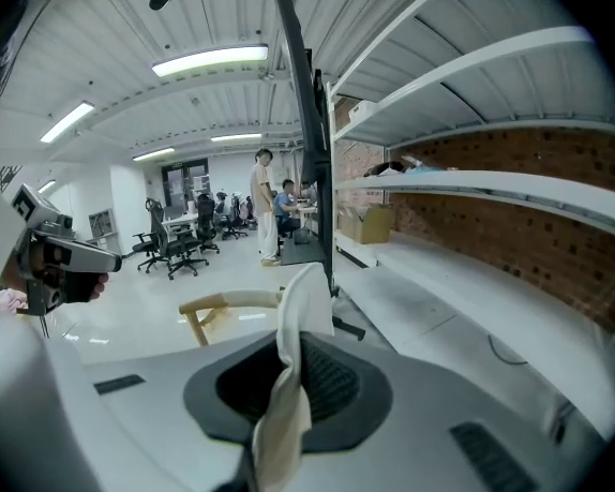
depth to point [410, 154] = 1.22 metres
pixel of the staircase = Not in view
